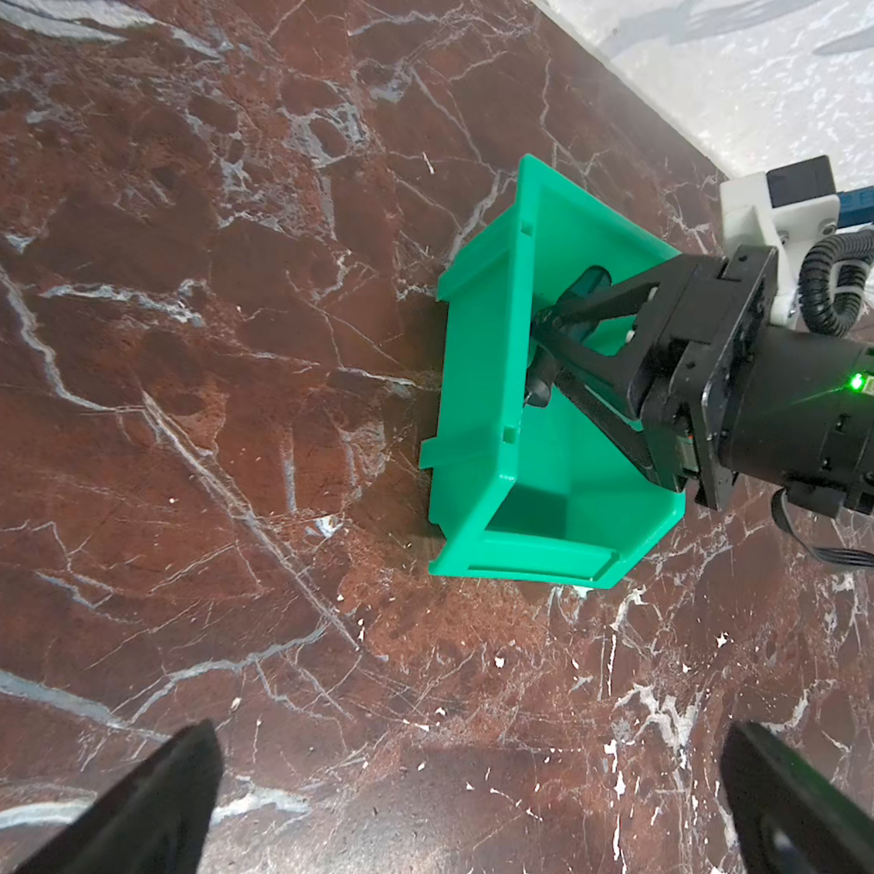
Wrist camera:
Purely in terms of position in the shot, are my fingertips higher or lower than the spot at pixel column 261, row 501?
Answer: Lower.
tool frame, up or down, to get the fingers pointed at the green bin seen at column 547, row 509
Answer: Down.
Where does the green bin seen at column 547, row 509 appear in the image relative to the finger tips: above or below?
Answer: Above.
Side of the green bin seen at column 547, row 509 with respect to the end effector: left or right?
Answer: Right.
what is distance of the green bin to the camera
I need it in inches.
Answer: 12.5 inches.
